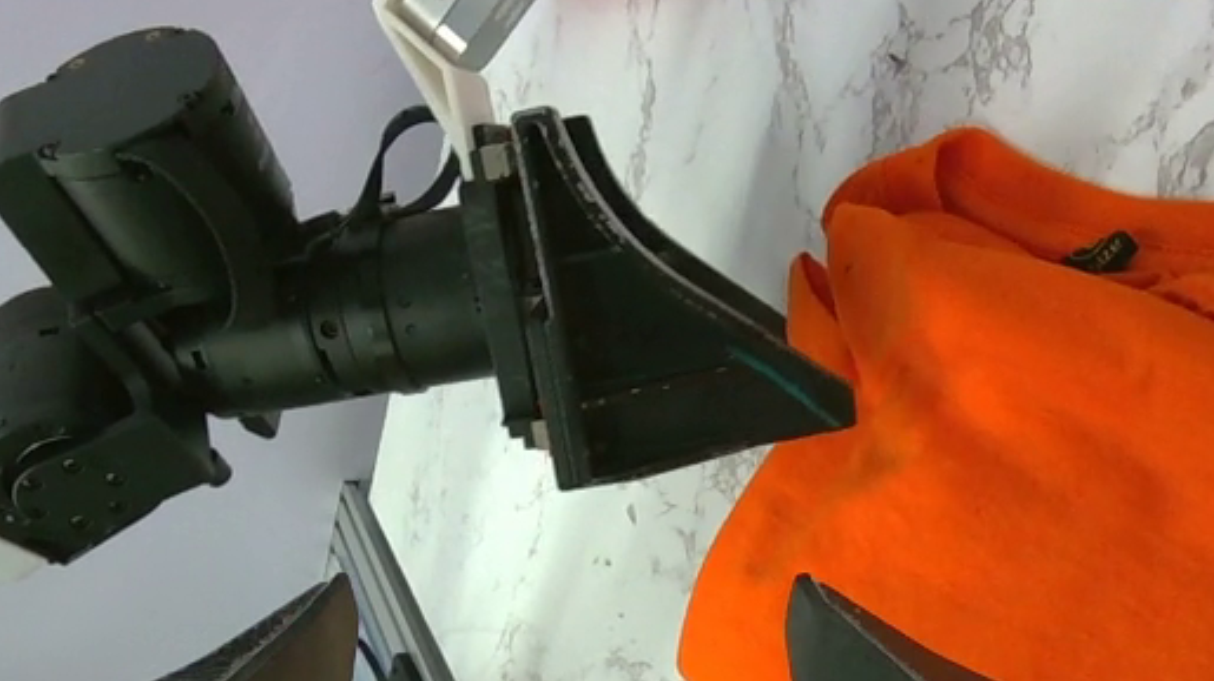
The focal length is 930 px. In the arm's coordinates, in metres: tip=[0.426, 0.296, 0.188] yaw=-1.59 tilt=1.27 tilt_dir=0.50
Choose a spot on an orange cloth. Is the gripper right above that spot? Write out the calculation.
Orange cloth: pixel (1080, 491)
Going straight down, the gripper lands at: (1078, 591)
Offset right in the picture ≈ 0.001 m
Offset up in the picture ≈ 0.025 m
Picture right, in the arm's axes = (cos(yaw), sin(yaw)) = (cos(-1.59), sin(-1.59)) = (-0.019, -1.000)
Picture up, in the arm's axes = (-sin(yaw), cos(yaw)) = (1.000, -0.019)
Move = offset right × picture right + offset up × picture up = 0.001 × (-0.019, -1.000) + 0.025 × (1.000, -0.019) = (0.025, -0.001) m
Target = tip + move = (0.426, 0.296) + (0.025, -0.001) = (0.451, 0.295) m
Distance to move = √(0.025² + (-0.001)²) = 0.025 m
Lined up (within 0.02 m)? 0.025 ≥ 0.02, so no
